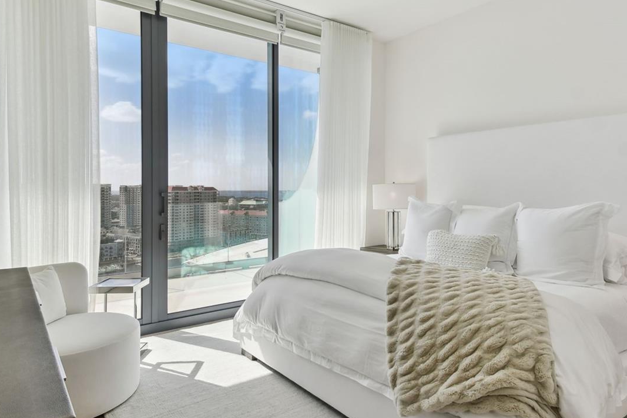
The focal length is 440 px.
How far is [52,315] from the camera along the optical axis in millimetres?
2450

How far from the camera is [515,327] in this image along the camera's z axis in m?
1.61

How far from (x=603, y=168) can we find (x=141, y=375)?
3255 mm

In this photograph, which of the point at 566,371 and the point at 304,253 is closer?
the point at 566,371

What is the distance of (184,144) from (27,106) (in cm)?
115

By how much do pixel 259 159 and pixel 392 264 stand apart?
6.98 ft

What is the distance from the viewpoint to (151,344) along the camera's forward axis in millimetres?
3305

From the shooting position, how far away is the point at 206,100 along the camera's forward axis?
376 centimetres

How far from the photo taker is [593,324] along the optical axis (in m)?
1.86

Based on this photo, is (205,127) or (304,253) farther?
(205,127)

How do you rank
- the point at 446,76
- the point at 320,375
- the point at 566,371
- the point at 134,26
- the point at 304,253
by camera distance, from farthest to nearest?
1. the point at 446,76
2. the point at 134,26
3. the point at 304,253
4. the point at 320,375
5. the point at 566,371

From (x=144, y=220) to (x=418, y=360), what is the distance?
2.49 meters

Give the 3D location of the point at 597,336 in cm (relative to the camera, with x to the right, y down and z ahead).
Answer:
(117, 52, 182)

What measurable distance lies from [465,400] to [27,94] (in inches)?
114

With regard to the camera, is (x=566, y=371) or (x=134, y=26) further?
(x=134, y=26)

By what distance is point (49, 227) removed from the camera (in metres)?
2.86

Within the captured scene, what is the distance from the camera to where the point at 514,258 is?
114 inches

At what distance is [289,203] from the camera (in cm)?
428

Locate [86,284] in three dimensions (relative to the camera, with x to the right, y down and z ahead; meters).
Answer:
(-1.32, 0.43, 2.68)

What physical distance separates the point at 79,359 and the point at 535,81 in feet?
11.6

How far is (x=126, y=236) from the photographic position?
11.3 feet

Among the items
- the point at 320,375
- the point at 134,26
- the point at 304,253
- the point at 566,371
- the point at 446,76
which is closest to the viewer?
the point at 566,371

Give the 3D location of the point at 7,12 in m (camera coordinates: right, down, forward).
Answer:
(-1.83, -1.19, 2.66)
